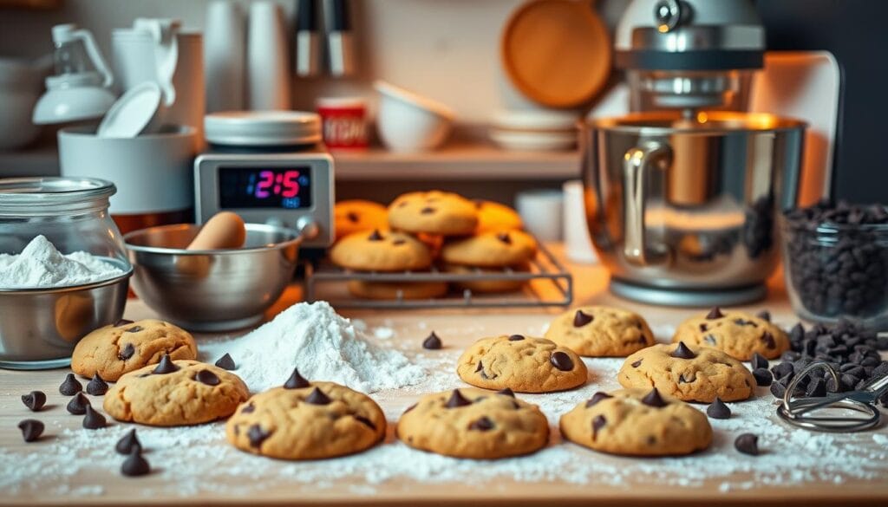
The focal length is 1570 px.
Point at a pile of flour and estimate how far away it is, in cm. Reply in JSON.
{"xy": [316, 353], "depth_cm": 92.5}
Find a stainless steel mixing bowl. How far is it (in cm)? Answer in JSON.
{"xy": [212, 276], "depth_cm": 99.2}
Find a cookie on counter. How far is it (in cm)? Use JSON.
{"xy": [307, 421], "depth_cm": 81.5}
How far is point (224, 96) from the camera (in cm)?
125.2
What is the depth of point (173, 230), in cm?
106.2
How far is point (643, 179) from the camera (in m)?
1.043
